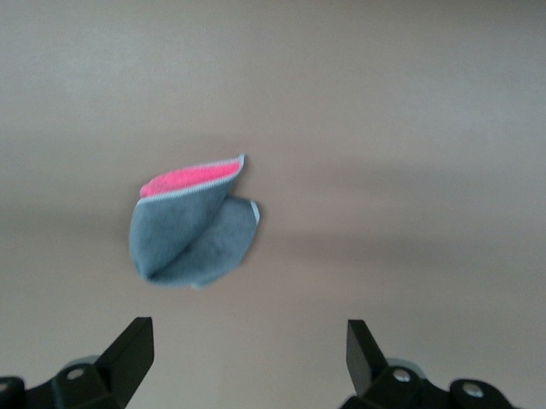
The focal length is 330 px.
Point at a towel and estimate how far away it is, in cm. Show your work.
Location: (192, 232)
Endpoints: (129, 243), (258, 211)
Size in the image = √((258 - 129)² + (243 - 211)²) = 133 px
True size ≈ 15.3 cm
Depth = focal length · true size / size in the image = 330 · 15.3 / 133 = 38.0 cm
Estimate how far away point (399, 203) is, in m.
0.407
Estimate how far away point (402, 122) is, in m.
0.381
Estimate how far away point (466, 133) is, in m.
0.384
